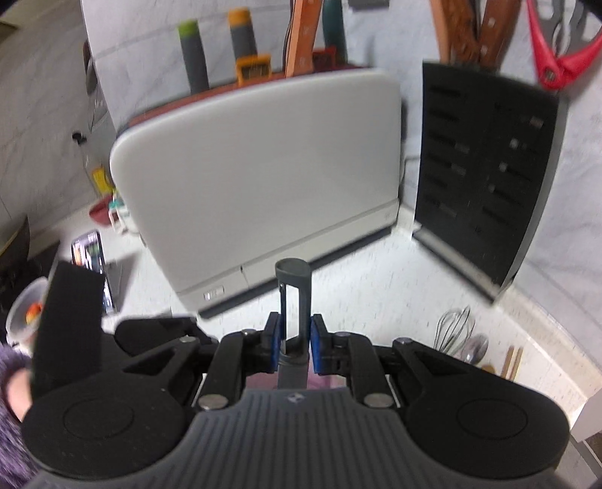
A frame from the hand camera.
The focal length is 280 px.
what is distance of the surface at (339, 238) to the camera
=> 42.5 cm or so.
what is distance of the surface at (232, 228) to the camera
=> 32.7 cm or so.
what is distance of the surface at (392, 90) to the camera
=> 31.2 cm or so.
what is distance of the surface at (501, 308) to the camera
=> 31.1 cm or so.
